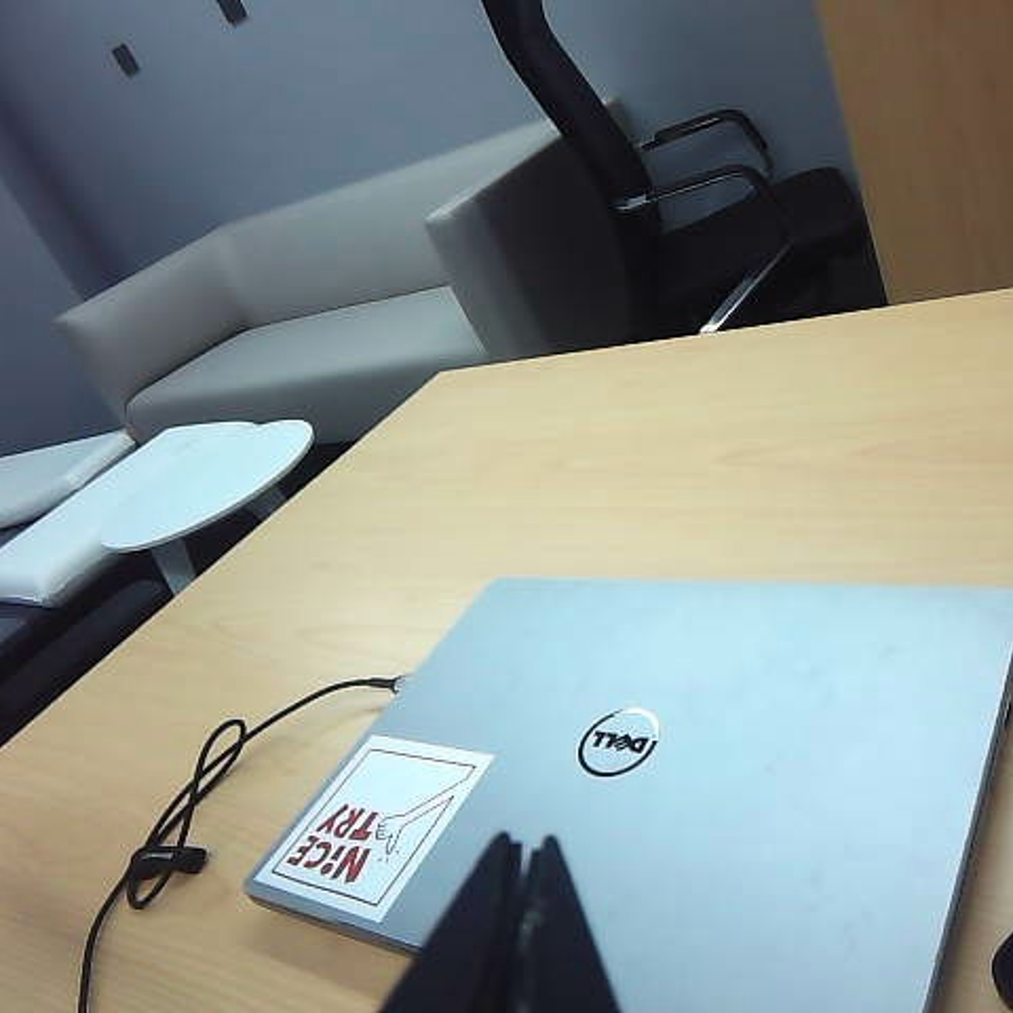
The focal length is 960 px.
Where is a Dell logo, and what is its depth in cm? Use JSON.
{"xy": [619, 739], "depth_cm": 44.7}
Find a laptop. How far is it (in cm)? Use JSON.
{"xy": [756, 760], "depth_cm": 40.5}
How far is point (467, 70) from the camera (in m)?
2.737
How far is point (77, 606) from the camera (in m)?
2.241
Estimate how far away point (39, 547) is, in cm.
233.9
